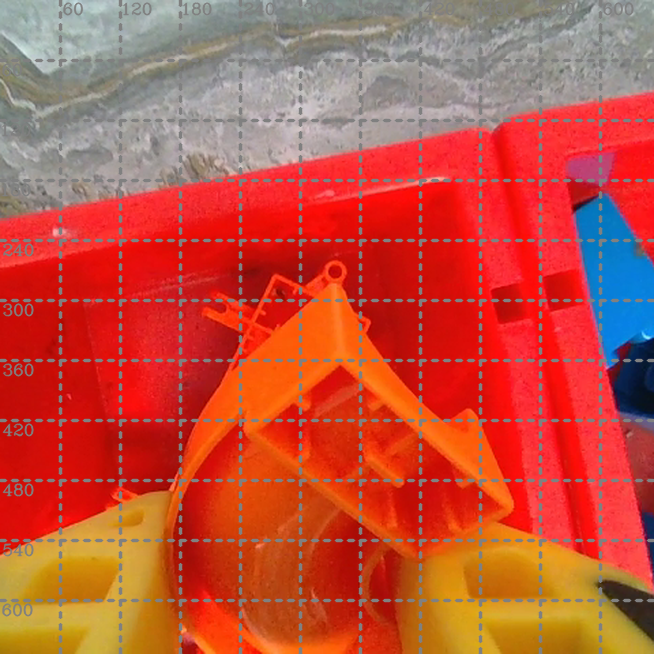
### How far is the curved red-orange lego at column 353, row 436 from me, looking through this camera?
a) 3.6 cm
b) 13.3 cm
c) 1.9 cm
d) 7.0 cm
d)

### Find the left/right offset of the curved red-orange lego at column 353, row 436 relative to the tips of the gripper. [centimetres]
0.9 cm right

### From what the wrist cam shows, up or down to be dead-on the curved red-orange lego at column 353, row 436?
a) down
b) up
b)

